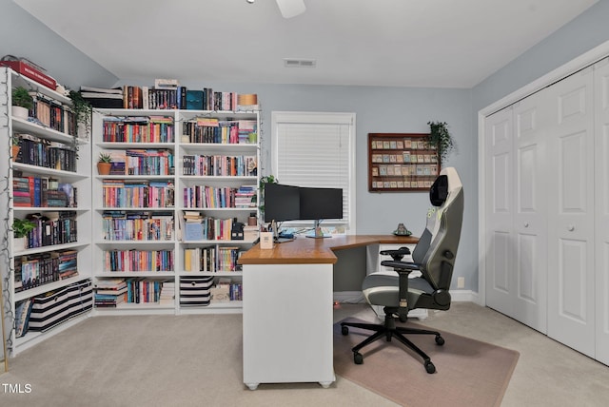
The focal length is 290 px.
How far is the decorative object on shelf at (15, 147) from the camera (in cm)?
217.4
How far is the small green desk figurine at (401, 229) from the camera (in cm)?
320.5
